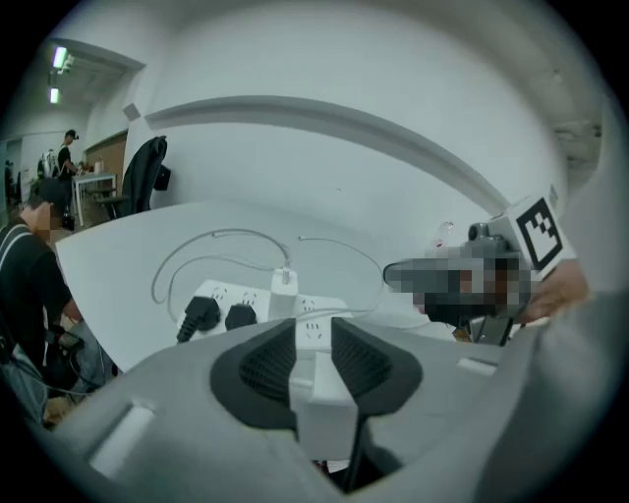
[request] Could you figure out which of the point at (351,175) and the white charger at (284,291) is farther away?
[reply] the point at (351,175)
[request] What's the camera depth reading for the point at (188,297) in cm?
[reply] approx. 18.5 cm
[request] Check whether the distance from the camera to the point at (253,248) is below 30 cm. Write 1 for yes and 0 for no.
[reply] 0
